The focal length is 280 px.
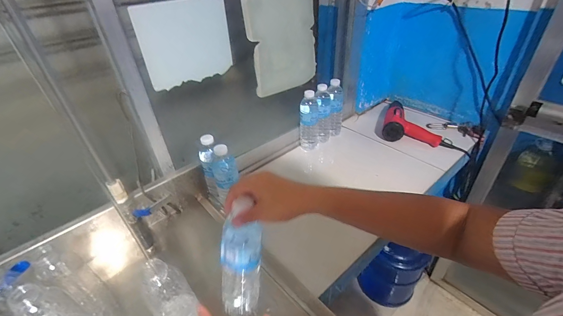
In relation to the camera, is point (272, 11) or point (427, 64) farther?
point (427, 64)

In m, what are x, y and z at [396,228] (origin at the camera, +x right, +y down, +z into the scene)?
(0.156, 0.096, 0.372)

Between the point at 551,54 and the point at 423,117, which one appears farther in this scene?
the point at 423,117

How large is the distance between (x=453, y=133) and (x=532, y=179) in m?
1.189

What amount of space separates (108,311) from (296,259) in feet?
1.200

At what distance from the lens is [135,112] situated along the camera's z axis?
0.594m

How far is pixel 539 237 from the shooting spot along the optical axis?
0.872ft

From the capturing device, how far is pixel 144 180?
0.692 meters

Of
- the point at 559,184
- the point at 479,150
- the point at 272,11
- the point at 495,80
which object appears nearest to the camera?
the point at 272,11

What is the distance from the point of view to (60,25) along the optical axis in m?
0.623

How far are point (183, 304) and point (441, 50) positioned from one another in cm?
109.4

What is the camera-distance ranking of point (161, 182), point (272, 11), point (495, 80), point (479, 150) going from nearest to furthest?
point (161, 182)
point (272, 11)
point (495, 80)
point (479, 150)

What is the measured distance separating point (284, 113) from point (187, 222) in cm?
45.0

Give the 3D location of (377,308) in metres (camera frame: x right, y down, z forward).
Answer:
(0.455, 0.714, 1.307)

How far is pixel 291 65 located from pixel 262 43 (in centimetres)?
13.2

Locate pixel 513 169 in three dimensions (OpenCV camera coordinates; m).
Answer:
(1.482, 0.072, 1.758)

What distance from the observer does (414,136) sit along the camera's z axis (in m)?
0.947

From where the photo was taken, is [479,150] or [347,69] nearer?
[479,150]

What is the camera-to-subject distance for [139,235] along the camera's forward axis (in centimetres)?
58.4

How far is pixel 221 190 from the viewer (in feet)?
2.250

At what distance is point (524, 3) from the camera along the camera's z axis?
76.7 centimetres

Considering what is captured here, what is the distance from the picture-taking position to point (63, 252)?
560 millimetres

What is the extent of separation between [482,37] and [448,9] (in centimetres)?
14.2
